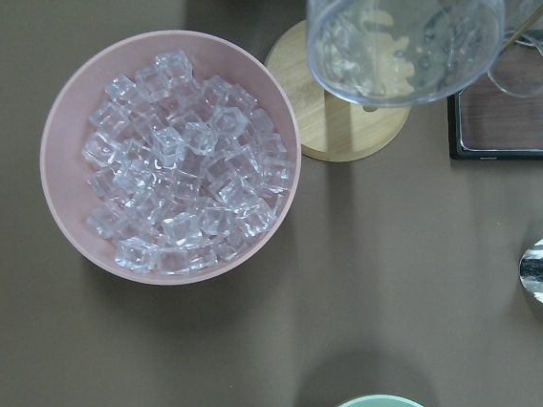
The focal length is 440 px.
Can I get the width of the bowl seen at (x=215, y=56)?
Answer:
about 19.9 cm
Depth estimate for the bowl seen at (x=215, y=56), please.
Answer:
about 37.1 cm
